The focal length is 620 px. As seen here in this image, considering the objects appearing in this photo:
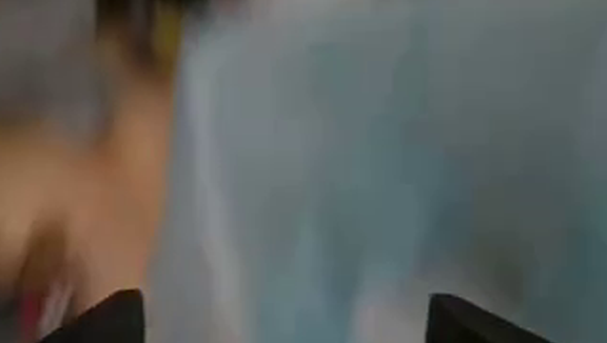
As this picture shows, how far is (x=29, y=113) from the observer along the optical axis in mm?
599

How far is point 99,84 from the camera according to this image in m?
0.60

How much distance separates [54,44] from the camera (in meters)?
0.59

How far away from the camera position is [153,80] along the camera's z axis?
0.64 metres

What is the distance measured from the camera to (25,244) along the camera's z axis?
1.599ft

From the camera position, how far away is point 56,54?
0.59 metres

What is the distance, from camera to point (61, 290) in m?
0.46

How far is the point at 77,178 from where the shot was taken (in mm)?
562

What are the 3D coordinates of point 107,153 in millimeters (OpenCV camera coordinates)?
(-189, -18, 580)

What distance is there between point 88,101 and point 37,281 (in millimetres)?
210

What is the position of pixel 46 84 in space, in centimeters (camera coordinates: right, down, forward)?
(-25.3, -8.6, 58.9)

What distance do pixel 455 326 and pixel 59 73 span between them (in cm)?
57.3

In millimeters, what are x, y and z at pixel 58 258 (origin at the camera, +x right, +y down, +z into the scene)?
(-198, 69, 477)

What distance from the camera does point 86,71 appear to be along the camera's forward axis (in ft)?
1.96
